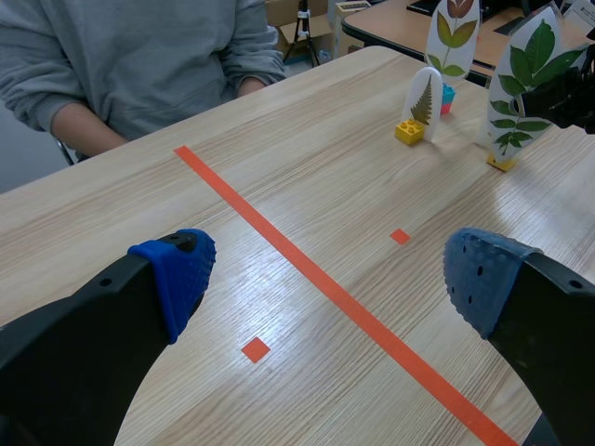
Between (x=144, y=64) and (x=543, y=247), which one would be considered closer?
(x=543, y=247)

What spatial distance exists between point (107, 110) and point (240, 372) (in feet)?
2.013

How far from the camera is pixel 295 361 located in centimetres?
34.1

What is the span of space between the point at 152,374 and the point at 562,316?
1.102 feet

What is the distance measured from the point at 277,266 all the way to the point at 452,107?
0.459 meters

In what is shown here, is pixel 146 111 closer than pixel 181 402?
No

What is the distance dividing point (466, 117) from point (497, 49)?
32.3 centimetres

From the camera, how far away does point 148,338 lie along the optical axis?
9.1cm

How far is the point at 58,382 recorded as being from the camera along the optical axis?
65mm

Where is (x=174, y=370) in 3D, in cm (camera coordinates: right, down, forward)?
(-11.6, 12.8, 33.4)

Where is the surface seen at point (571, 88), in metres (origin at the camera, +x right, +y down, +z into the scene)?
(0.283, -0.149, 0.377)

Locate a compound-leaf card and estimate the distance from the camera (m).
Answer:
(521, 89), 0.431 m

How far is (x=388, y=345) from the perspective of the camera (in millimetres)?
353

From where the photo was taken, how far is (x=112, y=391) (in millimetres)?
79

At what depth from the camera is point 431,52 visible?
0.581 metres

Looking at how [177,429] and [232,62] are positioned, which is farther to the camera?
[232,62]

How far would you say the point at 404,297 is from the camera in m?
0.389

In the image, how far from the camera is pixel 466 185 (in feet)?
1.672
